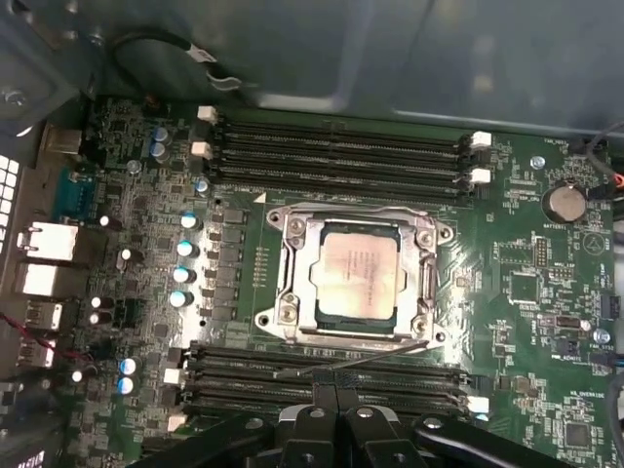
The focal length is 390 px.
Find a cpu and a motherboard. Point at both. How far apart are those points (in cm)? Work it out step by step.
Cpu: at (360, 272), depth: about 20.4 cm
Motherboard: at (526, 293), depth: about 21.1 cm
Offset in the image plane: about 9.4 cm
Depth offset = 21.1 - 20.4 = 0.7 cm
Distance = sqrt(offset in the image plane^2 + depth offset^2) = sqrt(9.4^2 + 0.7^2) = 9.4 cm
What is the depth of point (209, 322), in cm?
20.6
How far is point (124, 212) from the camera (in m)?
0.21
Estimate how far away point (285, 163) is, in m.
0.22
